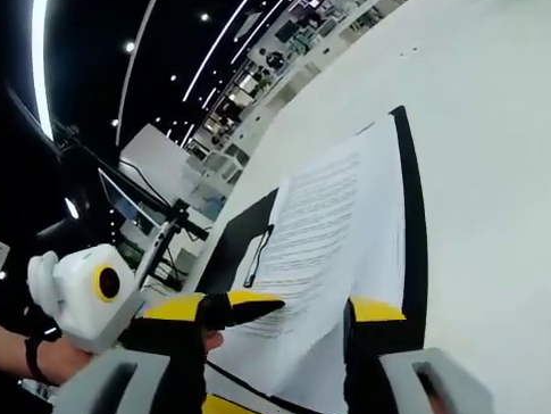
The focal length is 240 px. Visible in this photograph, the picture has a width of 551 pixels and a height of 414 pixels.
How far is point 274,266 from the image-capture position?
267mm

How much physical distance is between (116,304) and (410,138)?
0.972 ft

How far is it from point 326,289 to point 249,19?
6.73m

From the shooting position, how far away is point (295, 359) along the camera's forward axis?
0.488 ft

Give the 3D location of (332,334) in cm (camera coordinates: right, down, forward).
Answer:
(3.8, 8.5, 14.1)

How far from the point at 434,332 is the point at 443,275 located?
1.36 inches

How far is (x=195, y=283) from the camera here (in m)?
0.53

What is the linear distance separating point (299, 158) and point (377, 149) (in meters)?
0.23

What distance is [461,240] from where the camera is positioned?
113 millimetres

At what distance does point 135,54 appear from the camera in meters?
2.30

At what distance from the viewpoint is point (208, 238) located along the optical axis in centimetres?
70.7

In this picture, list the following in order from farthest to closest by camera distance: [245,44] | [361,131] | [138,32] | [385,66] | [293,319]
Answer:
[245,44] > [138,32] > [385,66] > [361,131] > [293,319]

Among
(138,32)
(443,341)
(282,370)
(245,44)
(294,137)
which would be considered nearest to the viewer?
(443,341)

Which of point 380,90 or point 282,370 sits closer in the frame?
point 282,370

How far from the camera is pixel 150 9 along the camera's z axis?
181.1 centimetres

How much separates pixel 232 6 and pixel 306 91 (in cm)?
467.1

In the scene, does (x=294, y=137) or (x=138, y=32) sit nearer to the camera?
(x=294, y=137)

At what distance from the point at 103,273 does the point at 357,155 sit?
27.6 cm

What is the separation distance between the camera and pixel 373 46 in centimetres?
52.8

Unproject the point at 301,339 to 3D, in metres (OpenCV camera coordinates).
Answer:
(0.020, 0.099, 0.160)

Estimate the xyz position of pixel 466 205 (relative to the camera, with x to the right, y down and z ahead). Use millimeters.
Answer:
(126, 0, 122)

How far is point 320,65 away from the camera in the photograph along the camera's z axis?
2.03 metres
